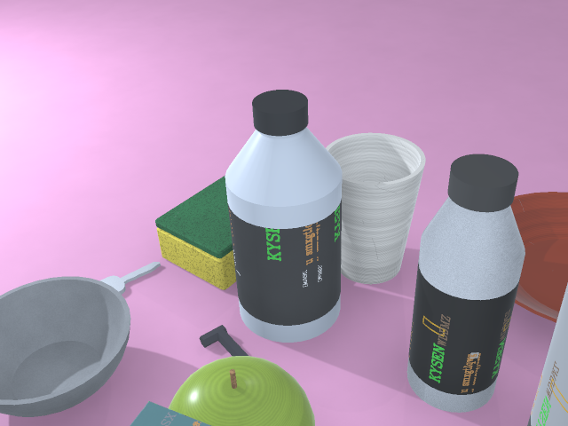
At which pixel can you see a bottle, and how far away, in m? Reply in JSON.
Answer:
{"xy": [286, 223], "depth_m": 0.348}

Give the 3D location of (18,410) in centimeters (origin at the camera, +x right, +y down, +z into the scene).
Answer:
(-13.7, 10.2, 32.9)

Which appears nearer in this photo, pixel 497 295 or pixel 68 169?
pixel 497 295

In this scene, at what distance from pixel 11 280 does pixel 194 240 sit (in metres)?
0.142

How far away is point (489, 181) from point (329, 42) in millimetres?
580

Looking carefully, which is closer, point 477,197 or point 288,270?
point 477,197

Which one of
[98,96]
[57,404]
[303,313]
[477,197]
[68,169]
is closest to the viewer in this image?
[477,197]

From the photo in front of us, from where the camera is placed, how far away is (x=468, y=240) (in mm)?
295

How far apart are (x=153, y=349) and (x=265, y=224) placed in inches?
4.66

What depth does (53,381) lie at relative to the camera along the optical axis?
37.9 centimetres

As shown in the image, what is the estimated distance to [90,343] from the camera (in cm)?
40.1

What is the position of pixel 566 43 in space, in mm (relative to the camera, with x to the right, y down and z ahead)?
(349, -210, 790)

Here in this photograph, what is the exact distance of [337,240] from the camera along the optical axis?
380mm

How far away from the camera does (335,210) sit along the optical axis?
0.363 meters

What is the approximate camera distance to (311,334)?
40.1cm

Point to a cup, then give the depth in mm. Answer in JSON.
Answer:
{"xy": [376, 204], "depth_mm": 394}

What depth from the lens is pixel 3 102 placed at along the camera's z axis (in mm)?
715

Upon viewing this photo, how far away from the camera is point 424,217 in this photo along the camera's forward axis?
50.4cm

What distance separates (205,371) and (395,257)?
0.177m
